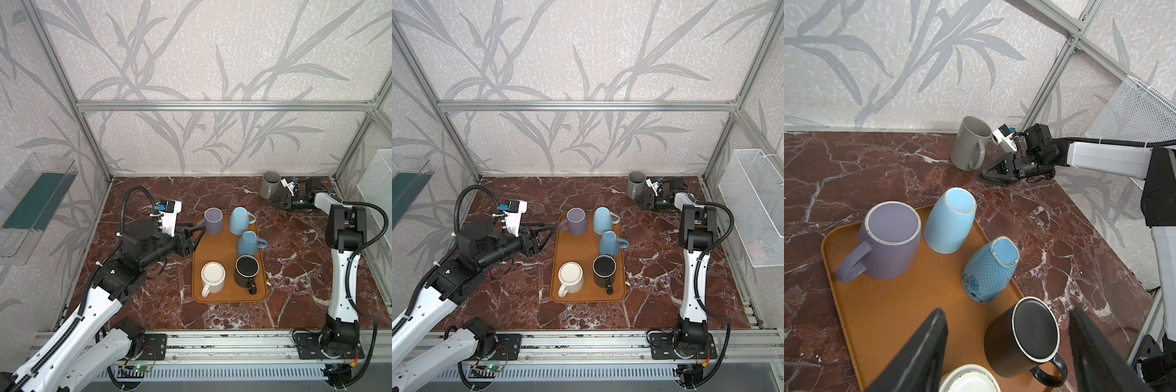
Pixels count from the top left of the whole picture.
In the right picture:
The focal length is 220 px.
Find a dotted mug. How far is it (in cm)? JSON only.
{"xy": [989, 271], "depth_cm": 35.4}
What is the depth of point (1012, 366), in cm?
31.1
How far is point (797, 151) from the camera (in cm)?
41.8
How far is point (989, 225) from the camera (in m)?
0.53
